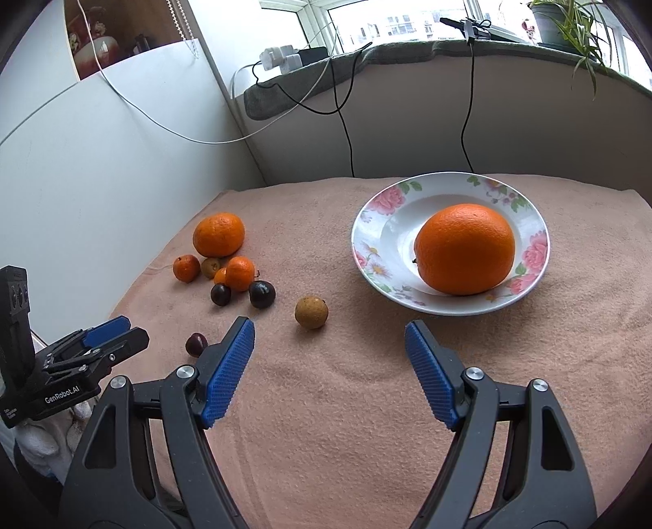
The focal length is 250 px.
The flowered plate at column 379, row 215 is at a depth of 10 inches.
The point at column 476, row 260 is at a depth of 5 inches.
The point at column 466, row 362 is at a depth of 5 inches.
